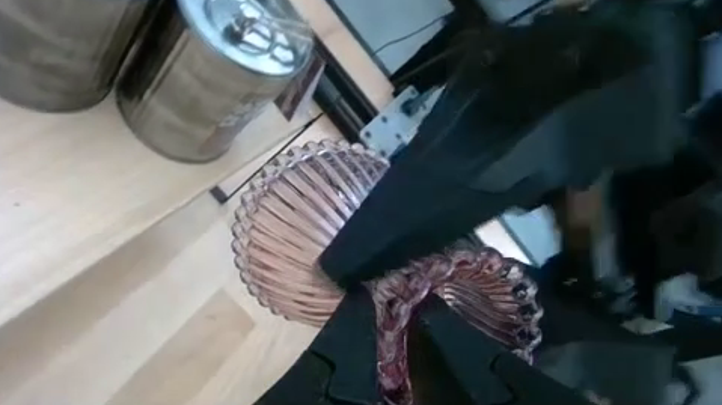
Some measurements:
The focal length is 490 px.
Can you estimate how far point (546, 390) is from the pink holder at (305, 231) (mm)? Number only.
75
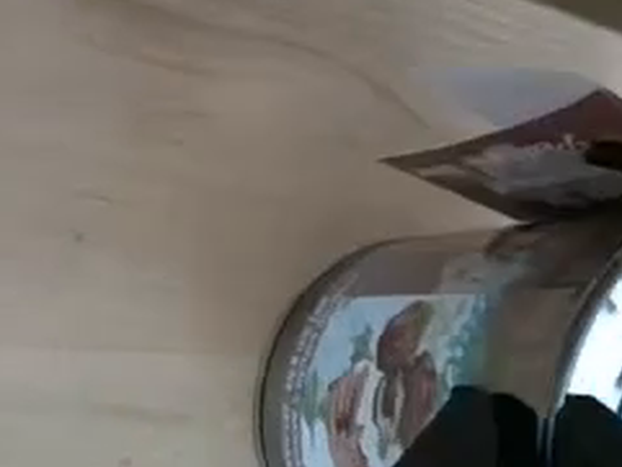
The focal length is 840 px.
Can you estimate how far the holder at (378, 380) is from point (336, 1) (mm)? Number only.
91
